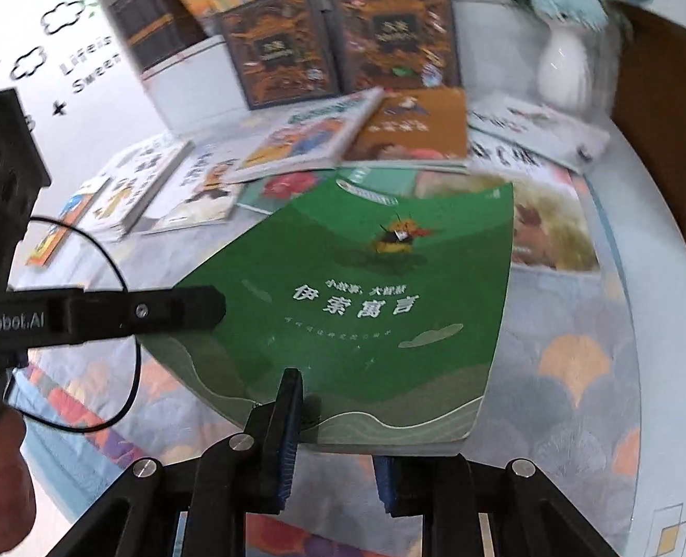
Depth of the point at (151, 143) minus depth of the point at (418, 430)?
The gap is 611 millimetres.
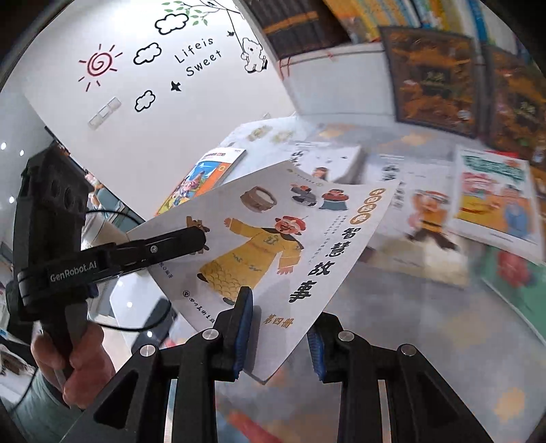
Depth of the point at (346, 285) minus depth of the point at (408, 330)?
The gap is 59 millimetres.
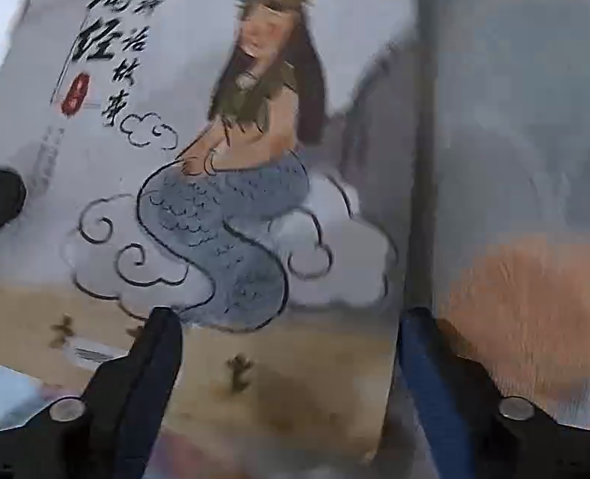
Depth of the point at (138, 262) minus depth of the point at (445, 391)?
The gap is 52 millimetres.
